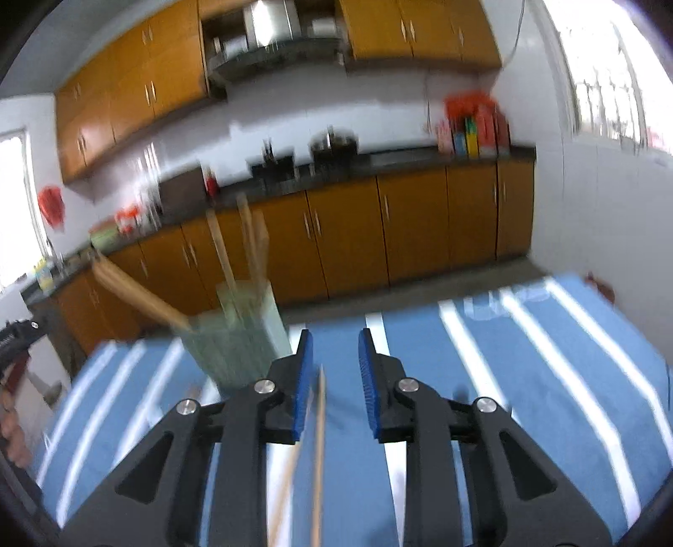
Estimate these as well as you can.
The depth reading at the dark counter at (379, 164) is 1.42 m.
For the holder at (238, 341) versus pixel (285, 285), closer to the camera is the holder at (238, 341).
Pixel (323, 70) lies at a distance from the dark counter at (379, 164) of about 0.91 m.
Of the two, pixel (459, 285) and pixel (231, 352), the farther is pixel (459, 285).
